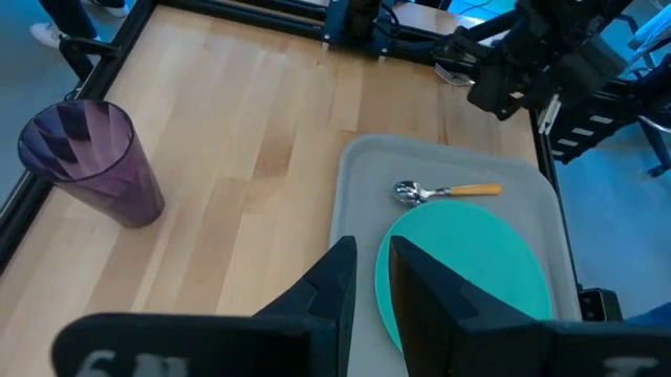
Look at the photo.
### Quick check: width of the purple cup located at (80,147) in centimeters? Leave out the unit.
9.2

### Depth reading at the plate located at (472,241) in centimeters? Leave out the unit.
50.4

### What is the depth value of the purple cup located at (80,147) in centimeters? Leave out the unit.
35.0

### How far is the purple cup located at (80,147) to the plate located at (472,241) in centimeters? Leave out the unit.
50.8

